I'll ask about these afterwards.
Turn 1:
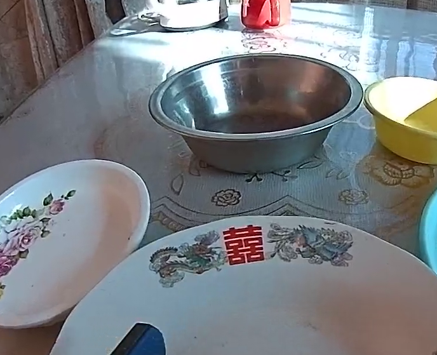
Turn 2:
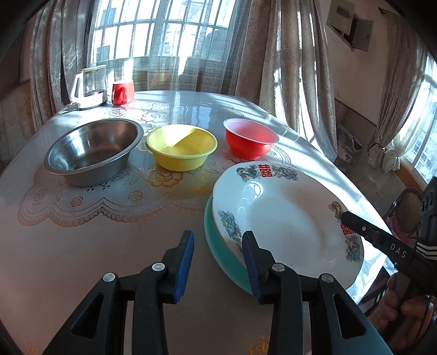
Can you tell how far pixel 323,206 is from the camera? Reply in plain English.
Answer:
About 21.0 centimeters.
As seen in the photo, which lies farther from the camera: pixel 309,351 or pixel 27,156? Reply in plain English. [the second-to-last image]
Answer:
The farther one is pixel 27,156.
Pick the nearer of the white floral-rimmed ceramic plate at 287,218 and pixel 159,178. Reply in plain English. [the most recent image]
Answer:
The white floral-rimmed ceramic plate at 287,218 is the nearer one.
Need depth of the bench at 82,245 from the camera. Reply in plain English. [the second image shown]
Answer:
It's roughly 13.7 centimeters from the lens.
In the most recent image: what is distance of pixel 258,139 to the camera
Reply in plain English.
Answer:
Maybe 35.8 centimeters.
